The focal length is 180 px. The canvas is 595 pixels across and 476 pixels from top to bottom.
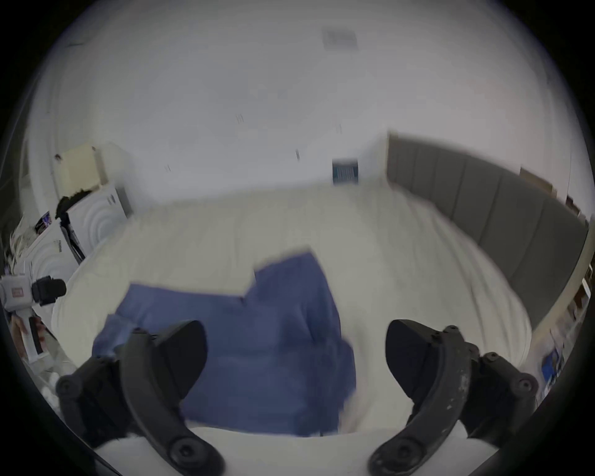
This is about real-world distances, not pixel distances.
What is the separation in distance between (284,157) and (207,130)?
1.841 feet

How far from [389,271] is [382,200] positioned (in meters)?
0.455

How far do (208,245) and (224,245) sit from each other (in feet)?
0.218

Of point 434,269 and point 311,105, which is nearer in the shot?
point 434,269

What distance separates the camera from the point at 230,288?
0.413 metres

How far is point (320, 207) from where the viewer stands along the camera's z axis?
739mm

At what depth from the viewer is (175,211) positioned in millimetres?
910

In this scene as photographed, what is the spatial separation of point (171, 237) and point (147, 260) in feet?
0.519

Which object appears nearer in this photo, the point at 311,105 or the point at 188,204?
the point at 311,105

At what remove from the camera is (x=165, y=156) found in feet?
3.185

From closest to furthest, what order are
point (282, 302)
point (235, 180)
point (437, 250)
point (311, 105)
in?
point (282, 302) → point (437, 250) → point (311, 105) → point (235, 180)

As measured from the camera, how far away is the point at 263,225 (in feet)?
2.134

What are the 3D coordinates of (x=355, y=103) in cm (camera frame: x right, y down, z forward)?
(36.8, -85.5, 85.6)

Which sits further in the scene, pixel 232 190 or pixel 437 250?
pixel 232 190

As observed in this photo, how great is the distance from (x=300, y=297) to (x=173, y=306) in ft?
1.063

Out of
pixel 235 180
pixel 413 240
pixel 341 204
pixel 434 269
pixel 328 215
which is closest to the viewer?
pixel 434 269

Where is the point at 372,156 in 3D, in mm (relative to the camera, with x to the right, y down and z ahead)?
(512, -563, 1048)

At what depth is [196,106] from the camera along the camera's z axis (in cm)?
81.2

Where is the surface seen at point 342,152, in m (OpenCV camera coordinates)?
(0.295, -0.565, 1.043)

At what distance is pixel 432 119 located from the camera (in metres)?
0.847

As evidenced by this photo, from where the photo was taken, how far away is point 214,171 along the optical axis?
107.5 cm

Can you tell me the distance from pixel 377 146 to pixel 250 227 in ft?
3.271

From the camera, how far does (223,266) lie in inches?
18.86
